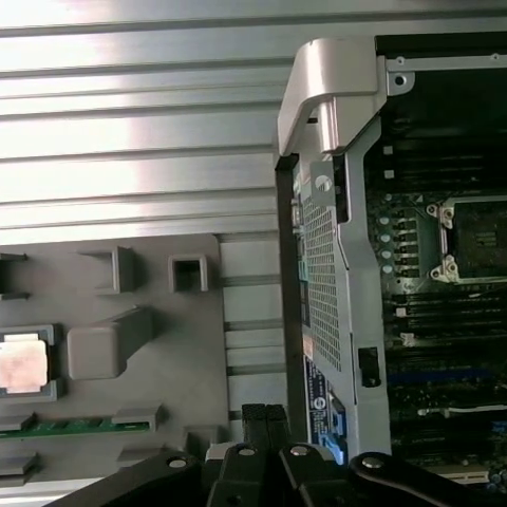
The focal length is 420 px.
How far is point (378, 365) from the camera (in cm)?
20.8
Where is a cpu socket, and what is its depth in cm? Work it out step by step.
Pixel: (486, 231)
Opposite edges: (481, 197), (485, 282)
Apparent size = √((485 - 481)² + (282 - 197)²) = 85 px
Actual size ≈ 7.4 cm
Depth = focal length · actual size / apparent size = 420 · 7.4 / 85 = 36.6 cm
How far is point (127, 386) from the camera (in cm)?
36.6
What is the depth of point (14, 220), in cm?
37.6
